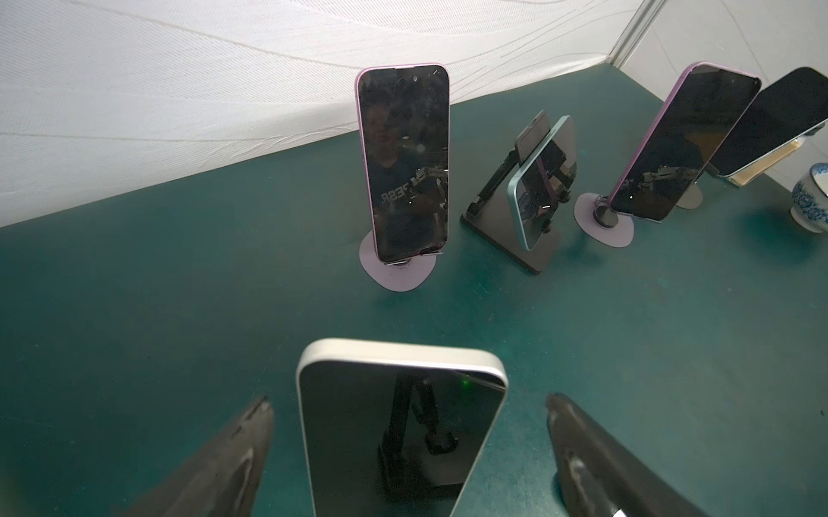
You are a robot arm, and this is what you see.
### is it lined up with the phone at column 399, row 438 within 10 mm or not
no

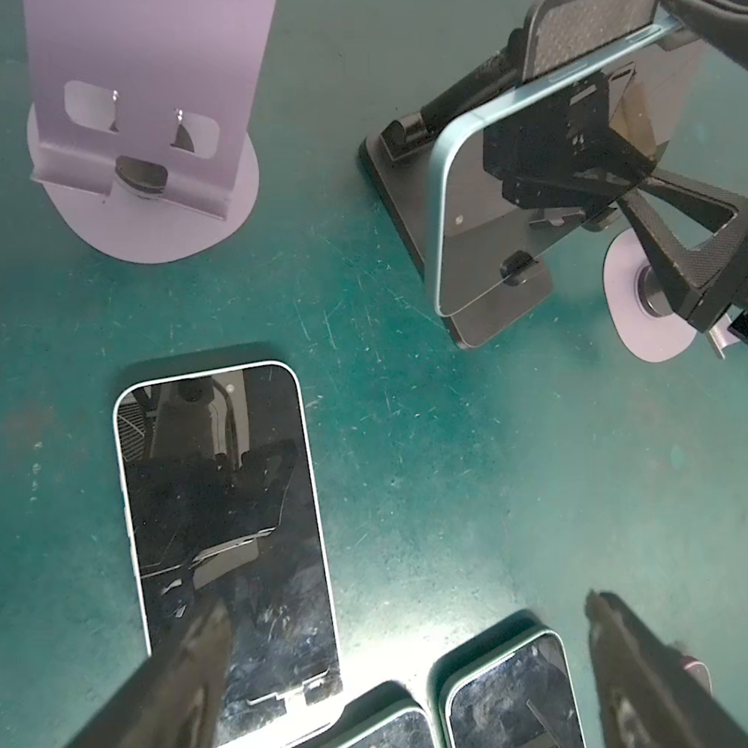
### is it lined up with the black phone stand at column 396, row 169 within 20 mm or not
no

